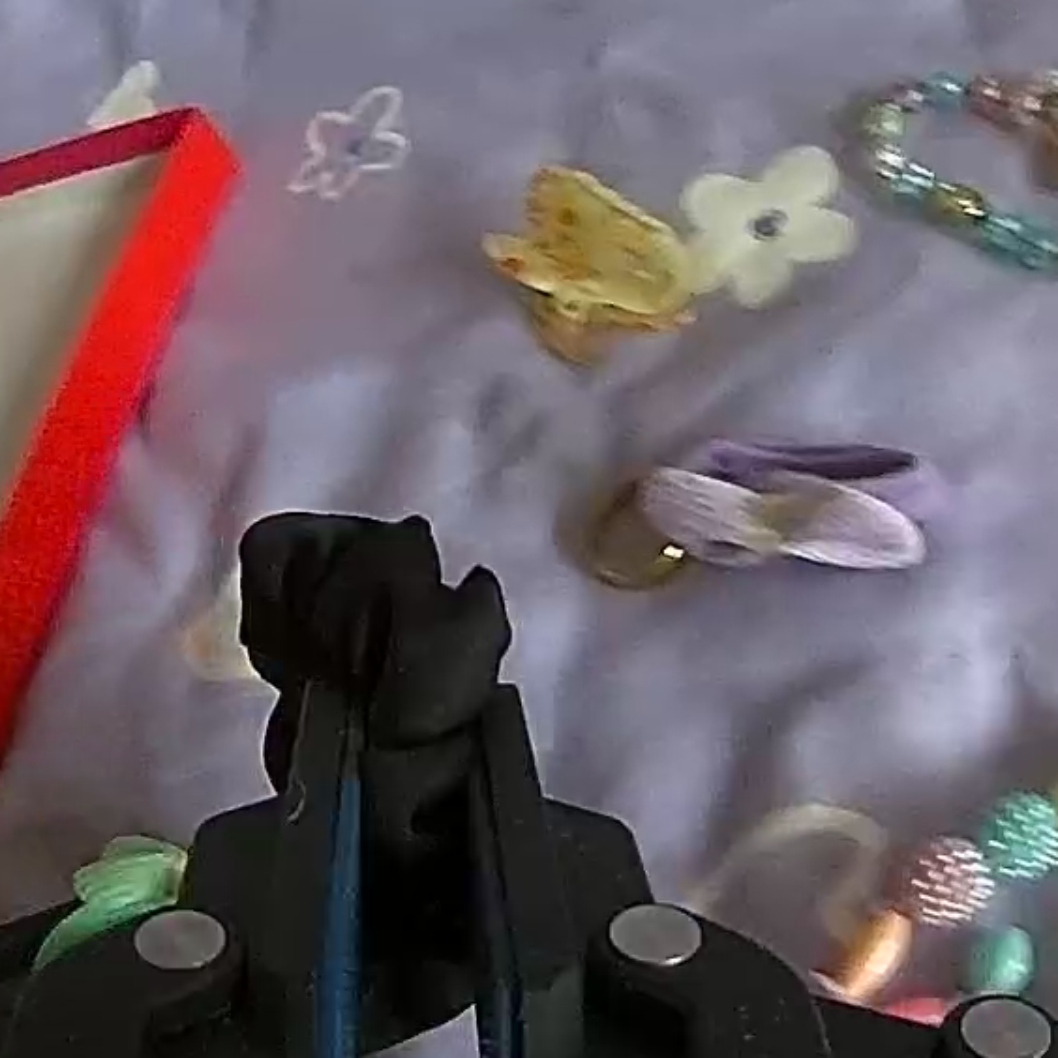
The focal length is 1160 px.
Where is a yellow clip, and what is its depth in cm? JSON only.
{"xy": [597, 269], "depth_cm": 23.4}
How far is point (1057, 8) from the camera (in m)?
0.22
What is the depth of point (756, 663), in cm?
18.5
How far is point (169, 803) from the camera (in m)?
0.22
